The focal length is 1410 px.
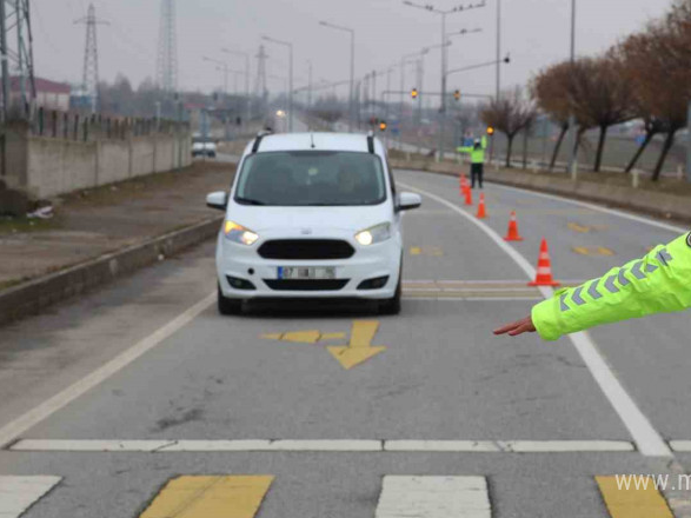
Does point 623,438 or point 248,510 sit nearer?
point 248,510

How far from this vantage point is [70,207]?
30.3m

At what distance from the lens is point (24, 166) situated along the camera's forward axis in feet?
93.7

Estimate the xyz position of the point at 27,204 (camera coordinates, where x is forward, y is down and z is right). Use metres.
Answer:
(25.75, -0.99, -5.73)

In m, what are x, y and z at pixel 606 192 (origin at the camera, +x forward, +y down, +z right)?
(45.80, -2.18, 8.55)

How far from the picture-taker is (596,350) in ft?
38.7

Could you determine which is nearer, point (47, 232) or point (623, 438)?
point (623, 438)

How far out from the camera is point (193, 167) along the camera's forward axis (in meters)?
60.5

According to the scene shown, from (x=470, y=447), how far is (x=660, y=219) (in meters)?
28.7

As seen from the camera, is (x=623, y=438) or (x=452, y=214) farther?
(x=452, y=214)

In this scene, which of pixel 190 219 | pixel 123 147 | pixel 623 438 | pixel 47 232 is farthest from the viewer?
pixel 123 147

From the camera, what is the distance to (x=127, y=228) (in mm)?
24863

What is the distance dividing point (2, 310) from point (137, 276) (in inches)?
207

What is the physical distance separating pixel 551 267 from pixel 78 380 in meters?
10.7

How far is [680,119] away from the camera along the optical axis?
5723cm

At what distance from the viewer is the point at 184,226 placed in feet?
85.9

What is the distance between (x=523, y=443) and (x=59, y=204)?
21.5m

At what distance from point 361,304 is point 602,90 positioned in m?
58.7

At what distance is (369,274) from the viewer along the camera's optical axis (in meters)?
14.1

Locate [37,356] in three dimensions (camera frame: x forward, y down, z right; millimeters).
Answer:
(11663, 795, -2520)

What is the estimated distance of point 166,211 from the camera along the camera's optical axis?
102 feet

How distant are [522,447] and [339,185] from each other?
783 centimetres

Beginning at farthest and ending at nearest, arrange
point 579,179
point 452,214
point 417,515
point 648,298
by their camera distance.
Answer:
point 579,179 > point 452,214 > point 417,515 > point 648,298
